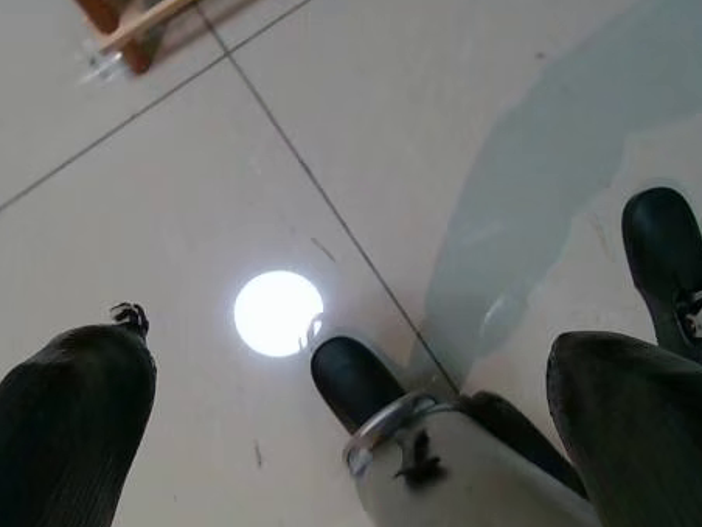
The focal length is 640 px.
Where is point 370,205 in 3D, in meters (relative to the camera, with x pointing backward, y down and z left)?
(-0.644, -0.057, -0.018)

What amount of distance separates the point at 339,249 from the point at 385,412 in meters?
0.256

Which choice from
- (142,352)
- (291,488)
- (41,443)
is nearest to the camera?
(41,443)

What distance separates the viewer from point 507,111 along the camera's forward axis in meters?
0.649

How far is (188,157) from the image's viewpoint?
0.642 metres

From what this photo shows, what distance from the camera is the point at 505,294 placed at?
25.41 inches

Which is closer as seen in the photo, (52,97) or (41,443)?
(41,443)

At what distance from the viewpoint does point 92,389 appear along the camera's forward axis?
75 millimetres

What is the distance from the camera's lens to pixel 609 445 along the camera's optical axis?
85mm

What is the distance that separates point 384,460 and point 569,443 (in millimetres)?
216

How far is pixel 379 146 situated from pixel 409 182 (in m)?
0.047

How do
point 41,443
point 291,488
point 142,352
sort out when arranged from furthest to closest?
point 291,488 > point 142,352 > point 41,443

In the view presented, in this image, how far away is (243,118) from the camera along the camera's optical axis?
25.34 inches

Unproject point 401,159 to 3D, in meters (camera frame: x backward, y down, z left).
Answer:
(-0.645, -0.104, -0.049)

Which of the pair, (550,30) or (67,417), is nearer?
(67,417)

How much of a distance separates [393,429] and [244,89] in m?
0.419

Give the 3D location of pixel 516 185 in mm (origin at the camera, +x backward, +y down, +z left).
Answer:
(-648, -77, -164)

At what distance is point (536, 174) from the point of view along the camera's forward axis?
0.649 m

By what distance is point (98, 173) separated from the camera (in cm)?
64.1

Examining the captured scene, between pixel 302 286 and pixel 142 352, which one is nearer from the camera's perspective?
pixel 142 352

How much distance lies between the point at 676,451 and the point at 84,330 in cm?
7.8

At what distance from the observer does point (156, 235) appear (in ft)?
2.098

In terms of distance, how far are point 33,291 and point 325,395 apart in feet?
1.057
